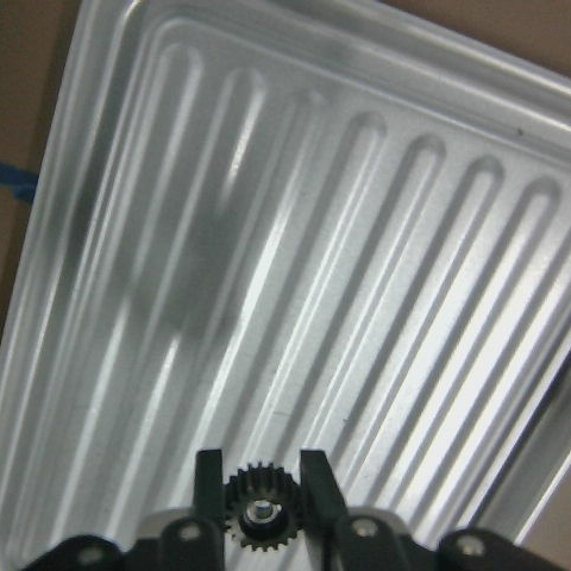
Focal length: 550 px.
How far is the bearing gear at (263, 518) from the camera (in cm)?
13.4
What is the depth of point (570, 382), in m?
0.20
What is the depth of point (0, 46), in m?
0.17
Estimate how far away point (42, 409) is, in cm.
20.3
